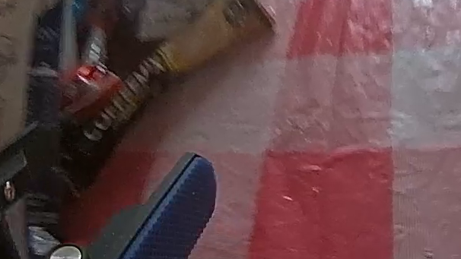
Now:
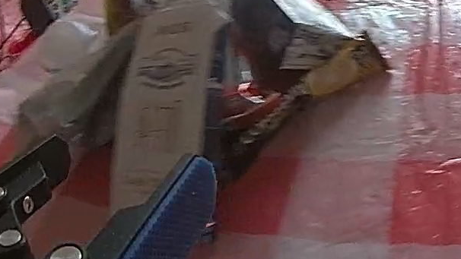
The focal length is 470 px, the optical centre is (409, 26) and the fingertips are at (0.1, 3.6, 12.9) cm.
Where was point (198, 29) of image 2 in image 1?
[21, 7]
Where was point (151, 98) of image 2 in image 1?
out of view
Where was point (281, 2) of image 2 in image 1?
out of view
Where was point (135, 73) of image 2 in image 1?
out of view
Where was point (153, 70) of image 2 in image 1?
out of view
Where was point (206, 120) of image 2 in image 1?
[30, 117]
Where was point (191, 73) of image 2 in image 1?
[14, 62]
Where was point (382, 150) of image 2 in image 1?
[250, 138]
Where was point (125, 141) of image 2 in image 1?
out of view
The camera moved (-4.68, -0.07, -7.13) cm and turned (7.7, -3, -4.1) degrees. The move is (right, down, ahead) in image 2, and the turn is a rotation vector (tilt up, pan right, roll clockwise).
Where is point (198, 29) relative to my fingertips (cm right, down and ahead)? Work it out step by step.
Match in image 1: (21, 7)
Lens distortion: too large to triangulate
Depth by eye: about 23.2 cm
Right of the camera: about -11.2 cm
Down from the camera: about 0.1 cm
From the fingertips = (right, down, depth) - fingertips = (-11.2, 0.1, 23.2) - (0.1, 3.6, 12.9) = (-11.3, -3.5, 10.3) cm
Between the fingers? no
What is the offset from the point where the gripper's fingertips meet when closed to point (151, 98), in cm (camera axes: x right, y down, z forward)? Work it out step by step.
Match in image 1: out of view, so can't triangulate
Depth by eye: about 21.3 cm
Right of the camera: about -13.3 cm
Down from the camera: about 3.7 cm
From the fingertips = (right, down, depth) - fingertips = (-13.3, 3.7, 21.3) - (0.1, 3.6, 12.9) = (-13.4, 0.1, 8.4) cm
Between the fingers? no
